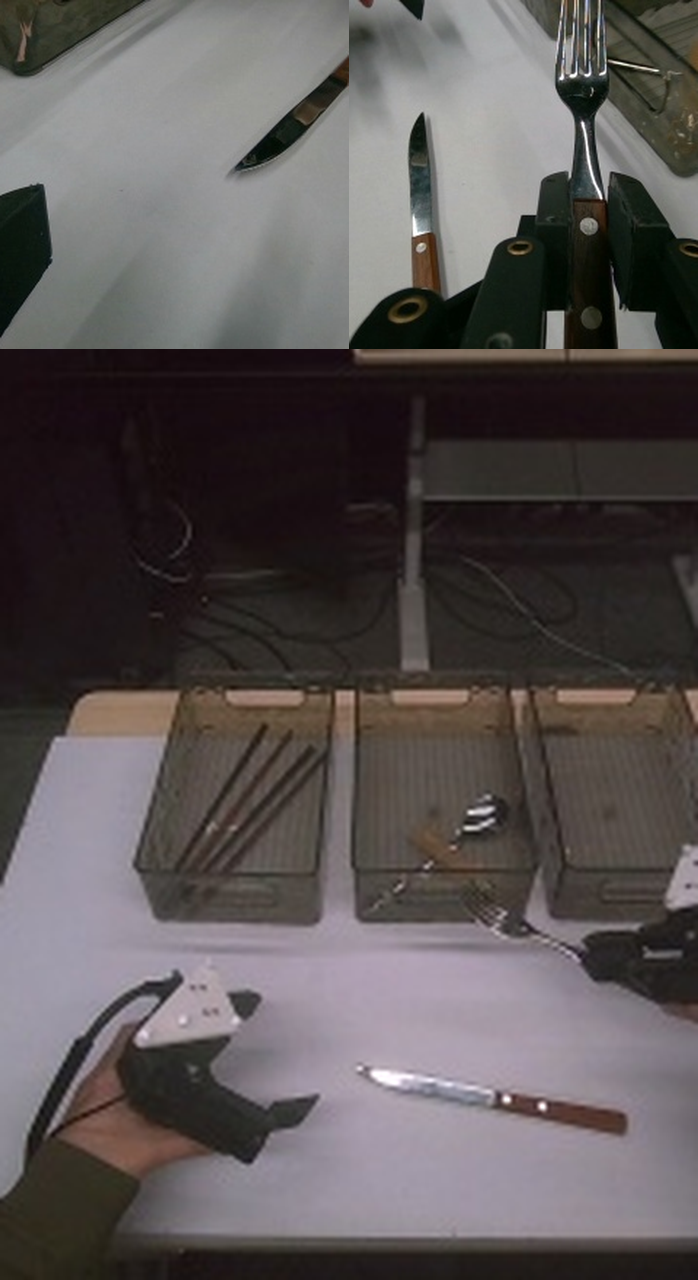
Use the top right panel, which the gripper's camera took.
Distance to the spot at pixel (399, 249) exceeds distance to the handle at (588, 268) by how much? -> 12.4 cm.
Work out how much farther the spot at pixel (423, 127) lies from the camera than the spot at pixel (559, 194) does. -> 17.0 cm.
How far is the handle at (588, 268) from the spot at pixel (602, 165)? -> 14.4 cm.
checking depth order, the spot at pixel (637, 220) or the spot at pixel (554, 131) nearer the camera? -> The spot at pixel (637, 220).
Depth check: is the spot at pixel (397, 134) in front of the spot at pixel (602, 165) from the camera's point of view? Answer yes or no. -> No.
